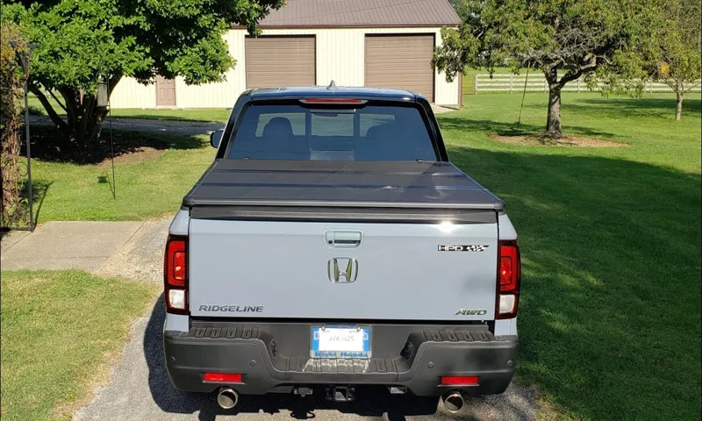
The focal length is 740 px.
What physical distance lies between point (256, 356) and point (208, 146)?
15416 mm

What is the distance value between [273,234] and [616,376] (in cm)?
291

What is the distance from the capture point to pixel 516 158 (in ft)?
55.4

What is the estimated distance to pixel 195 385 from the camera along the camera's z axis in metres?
3.86

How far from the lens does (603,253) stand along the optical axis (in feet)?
28.2

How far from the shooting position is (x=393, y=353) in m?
3.88

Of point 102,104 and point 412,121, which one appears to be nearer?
point 412,121

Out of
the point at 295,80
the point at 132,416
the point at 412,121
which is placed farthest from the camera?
the point at 295,80

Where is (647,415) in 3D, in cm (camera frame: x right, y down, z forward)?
(186, 129, 466)

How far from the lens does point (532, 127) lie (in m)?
24.4

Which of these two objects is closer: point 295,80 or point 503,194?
point 503,194

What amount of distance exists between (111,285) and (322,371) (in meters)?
3.92

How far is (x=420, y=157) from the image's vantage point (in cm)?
564

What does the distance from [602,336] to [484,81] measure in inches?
1730

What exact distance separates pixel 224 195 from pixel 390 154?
2.02m

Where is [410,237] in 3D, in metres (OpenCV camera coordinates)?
(0.30, 0.13, 3.73)

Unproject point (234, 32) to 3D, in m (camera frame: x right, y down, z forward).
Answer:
(-5.07, -7.75, 32.25)

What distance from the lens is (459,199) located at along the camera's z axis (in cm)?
388

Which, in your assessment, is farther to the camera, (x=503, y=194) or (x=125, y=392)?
(x=503, y=194)

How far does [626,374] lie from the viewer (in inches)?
207

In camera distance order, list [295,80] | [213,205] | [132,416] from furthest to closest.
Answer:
[295,80]
[132,416]
[213,205]

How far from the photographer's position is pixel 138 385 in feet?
16.4

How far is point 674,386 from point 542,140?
52.2 ft
